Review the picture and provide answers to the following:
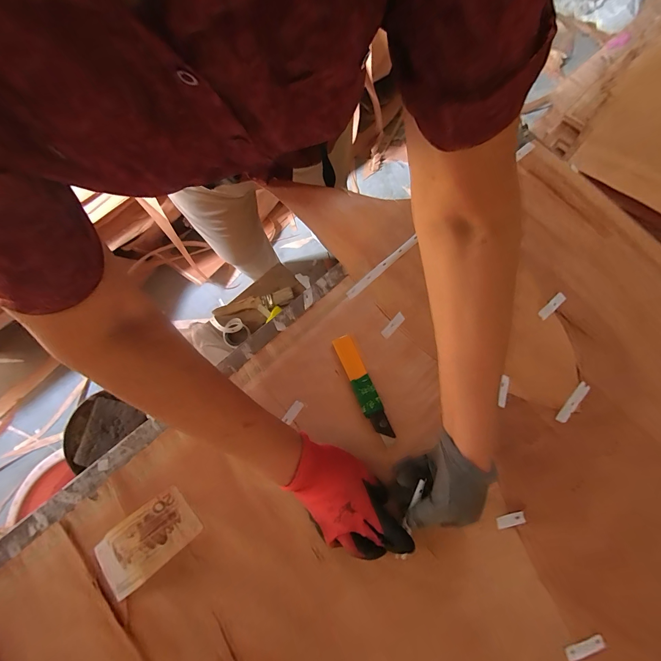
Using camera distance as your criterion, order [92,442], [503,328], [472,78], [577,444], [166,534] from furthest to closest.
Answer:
[92,442], [577,444], [166,534], [503,328], [472,78]

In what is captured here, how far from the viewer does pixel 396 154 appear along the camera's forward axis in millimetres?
1386

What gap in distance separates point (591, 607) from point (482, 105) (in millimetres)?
557

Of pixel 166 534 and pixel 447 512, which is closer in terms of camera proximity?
pixel 447 512

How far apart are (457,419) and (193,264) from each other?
1035 mm

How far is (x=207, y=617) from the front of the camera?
0.38 meters

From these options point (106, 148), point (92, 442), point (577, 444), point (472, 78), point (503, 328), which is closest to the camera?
point (472, 78)

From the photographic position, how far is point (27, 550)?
1.322 ft

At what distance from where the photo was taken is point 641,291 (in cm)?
47.6

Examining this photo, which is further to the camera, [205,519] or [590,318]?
[590,318]

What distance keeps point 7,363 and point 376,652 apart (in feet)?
5.23

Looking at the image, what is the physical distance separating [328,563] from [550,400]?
36.7 cm

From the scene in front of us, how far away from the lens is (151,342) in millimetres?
303

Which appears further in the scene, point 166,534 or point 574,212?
point 574,212

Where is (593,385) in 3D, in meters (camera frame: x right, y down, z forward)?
(0.368, 0.077, 0.449)

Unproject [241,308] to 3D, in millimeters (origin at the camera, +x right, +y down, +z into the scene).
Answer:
(-190, -47, 684)

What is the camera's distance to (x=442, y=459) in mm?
349

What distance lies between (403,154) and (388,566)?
1467mm

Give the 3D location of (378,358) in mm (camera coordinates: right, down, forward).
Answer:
(69, 41, 463)

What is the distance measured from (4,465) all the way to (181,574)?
4.304ft

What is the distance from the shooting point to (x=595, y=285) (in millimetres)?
476

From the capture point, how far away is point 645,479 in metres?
0.42

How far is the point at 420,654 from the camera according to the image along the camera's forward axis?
1.244ft
